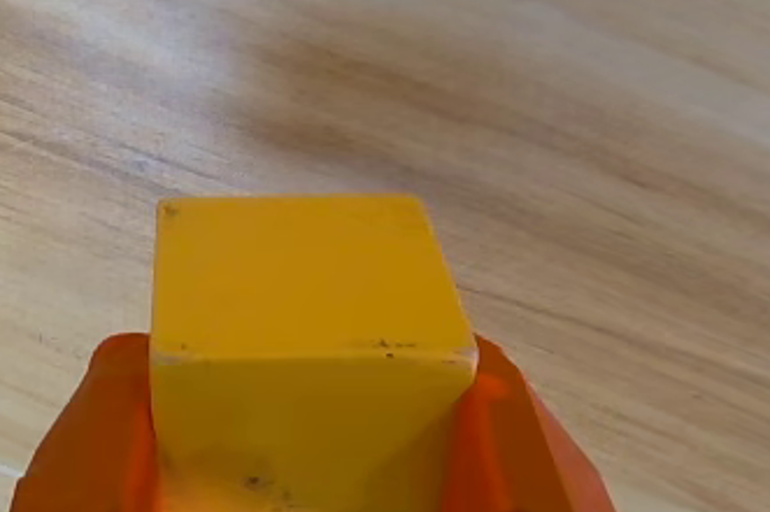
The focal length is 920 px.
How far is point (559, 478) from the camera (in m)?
0.105
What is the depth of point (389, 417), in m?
0.124
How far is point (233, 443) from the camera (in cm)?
12.6
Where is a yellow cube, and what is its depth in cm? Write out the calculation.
Pixel: (315, 354)
Edge pixels: (152, 379), (471, 379)
Span in the image = 471 - 152 = 319 px
True span: about 4.2 cm
Depth = focal length * true span / span in the image = 920 * 4.2 / 319 = 12.1 cm
